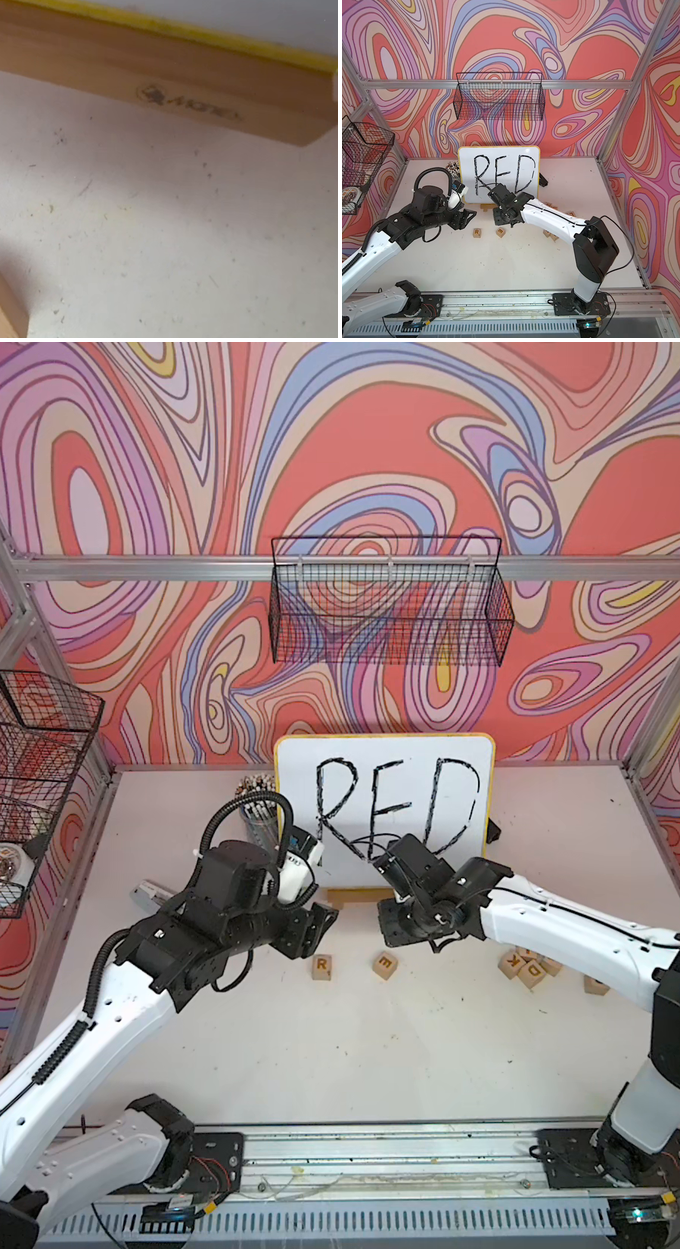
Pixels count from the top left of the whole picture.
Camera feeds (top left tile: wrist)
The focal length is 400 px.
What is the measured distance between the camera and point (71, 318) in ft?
0.65

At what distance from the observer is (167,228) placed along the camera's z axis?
21.0 centimetres

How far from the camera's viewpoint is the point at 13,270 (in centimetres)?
19.0

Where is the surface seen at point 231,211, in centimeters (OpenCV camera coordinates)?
(2.6, 1.9, 21.8)

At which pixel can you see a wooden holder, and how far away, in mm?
(70, 54), 145 mm

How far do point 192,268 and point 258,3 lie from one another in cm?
11.4

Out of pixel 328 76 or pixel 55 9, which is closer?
pixel 55 9

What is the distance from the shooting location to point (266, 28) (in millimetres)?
160

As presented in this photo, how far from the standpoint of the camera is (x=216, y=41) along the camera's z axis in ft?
0.53

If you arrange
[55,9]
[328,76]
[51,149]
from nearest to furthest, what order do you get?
[55,9]
[328,76]
[51,149]

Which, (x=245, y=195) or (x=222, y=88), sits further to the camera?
(x=245, y=195)

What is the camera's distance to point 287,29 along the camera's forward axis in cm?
16.0

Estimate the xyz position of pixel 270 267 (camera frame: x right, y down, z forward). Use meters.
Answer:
(0.042, 0.043, 0.222)

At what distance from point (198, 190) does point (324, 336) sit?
8.4cm

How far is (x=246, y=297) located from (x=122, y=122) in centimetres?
9.7

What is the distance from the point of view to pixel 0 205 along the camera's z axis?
188 millimetres

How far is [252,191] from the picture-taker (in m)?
0.22

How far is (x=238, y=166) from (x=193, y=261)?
4.7 centimetres
